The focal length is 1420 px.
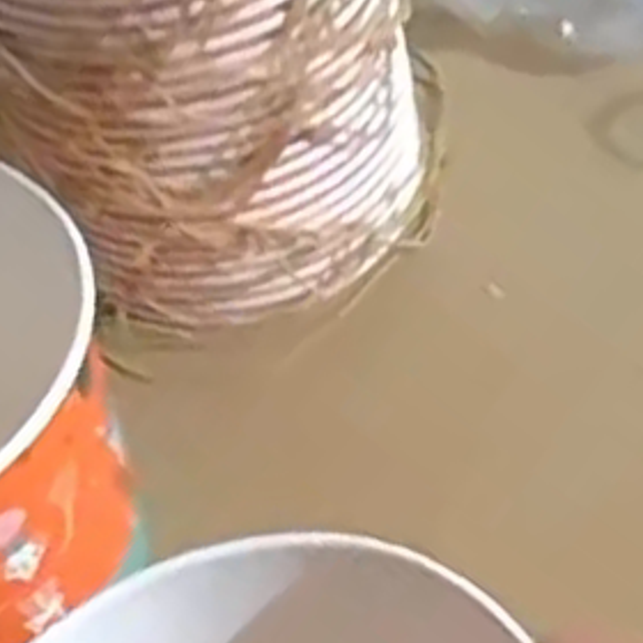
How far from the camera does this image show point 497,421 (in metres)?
0.544

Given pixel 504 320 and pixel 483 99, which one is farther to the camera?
pixel 483 99

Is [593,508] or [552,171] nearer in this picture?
[593,508]

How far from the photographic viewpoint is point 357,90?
53.2cm

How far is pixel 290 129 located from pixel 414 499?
14.2 centimetres

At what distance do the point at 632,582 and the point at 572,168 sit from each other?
0.681 feet

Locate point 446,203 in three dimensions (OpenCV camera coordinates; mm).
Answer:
(54, -51, 612)

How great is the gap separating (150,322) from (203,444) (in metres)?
0.065

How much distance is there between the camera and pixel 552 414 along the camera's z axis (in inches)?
21.31

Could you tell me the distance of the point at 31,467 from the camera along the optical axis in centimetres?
41.7

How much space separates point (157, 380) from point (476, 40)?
233 millimetres

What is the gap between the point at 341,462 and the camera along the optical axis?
20.97 inches

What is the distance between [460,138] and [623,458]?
0.179 meters

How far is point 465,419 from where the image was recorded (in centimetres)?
54.7

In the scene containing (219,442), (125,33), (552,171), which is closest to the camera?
(125,33)

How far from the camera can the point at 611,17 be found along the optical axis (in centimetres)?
64.8

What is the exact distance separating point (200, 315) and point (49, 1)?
0.469 feet

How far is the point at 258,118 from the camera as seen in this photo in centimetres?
51.8

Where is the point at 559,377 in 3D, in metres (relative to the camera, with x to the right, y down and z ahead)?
(0.093, 0.022, 0.553)

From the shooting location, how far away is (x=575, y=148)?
62.4 cm

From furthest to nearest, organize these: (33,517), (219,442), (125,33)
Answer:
1. (219,442)
2. (125,33)
3. (33,517)

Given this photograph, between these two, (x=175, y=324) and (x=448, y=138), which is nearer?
(x=175, y=324)

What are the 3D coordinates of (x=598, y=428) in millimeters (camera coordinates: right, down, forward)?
(106, 41, 536)
